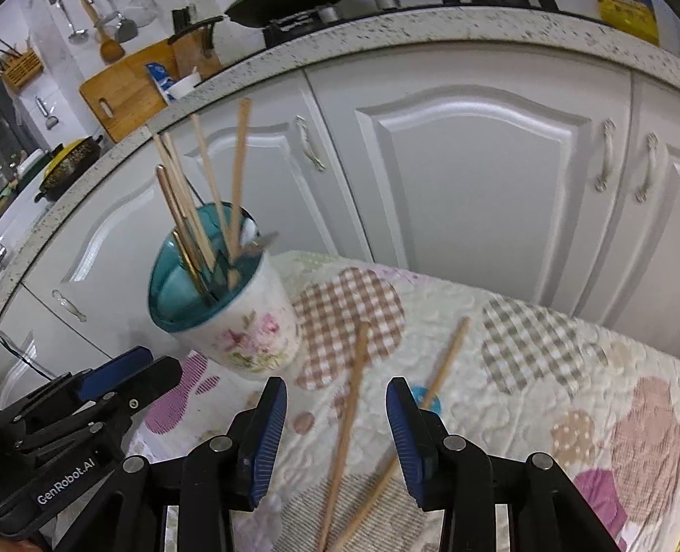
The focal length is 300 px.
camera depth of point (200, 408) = 11 inches
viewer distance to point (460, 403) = 8 inches
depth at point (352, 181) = 20 inches
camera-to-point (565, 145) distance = 11 inches
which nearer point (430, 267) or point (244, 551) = point (244, 551)
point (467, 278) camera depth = 22 inches
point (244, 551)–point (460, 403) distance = 9 inches
